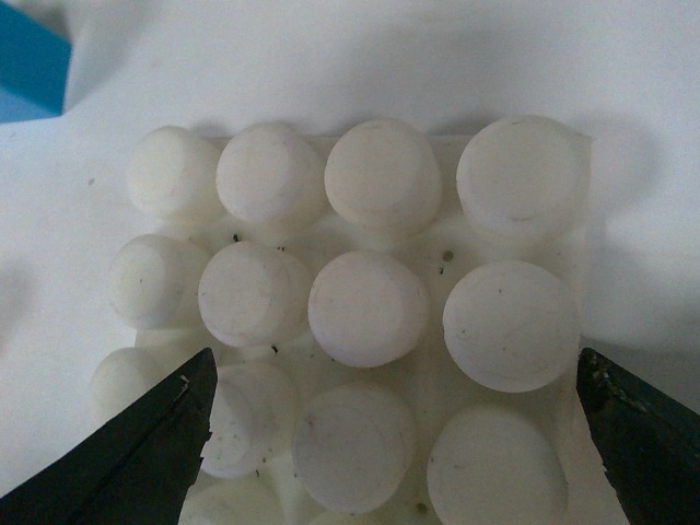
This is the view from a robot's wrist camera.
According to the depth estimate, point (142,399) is eighty-one millimetres from the camera.
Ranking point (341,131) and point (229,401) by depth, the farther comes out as point (341,131).
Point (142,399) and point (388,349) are fifty millimetres apart.
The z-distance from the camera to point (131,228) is one hundred fifty-seven millimetres.
